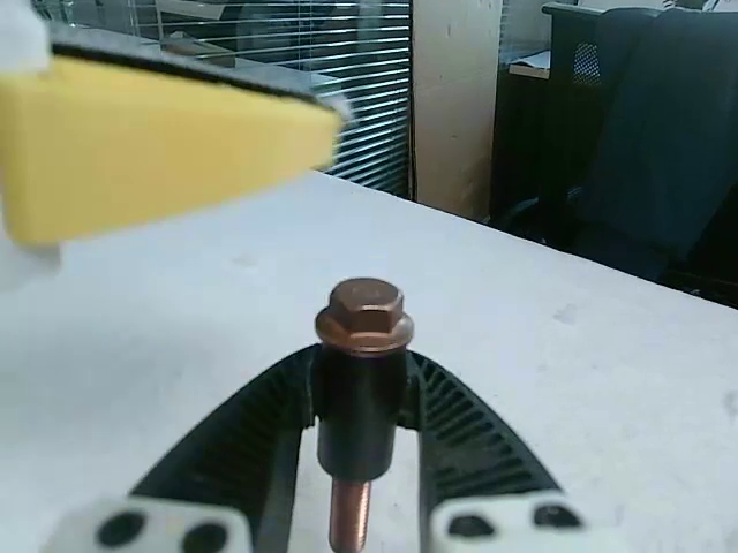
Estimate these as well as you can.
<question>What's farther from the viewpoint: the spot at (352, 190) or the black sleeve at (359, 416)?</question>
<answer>spot at (352, 190)</answer>
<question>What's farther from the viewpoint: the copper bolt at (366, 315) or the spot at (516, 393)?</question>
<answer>spot at (516, 393)</answer>
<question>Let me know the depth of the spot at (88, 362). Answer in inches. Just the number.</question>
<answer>12.1</answer>
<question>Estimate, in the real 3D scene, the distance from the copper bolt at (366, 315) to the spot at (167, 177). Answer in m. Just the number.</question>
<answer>0.053</answer>
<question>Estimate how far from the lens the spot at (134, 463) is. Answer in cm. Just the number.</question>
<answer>25.0</answer>
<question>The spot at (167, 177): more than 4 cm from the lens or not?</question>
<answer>yes</answer>
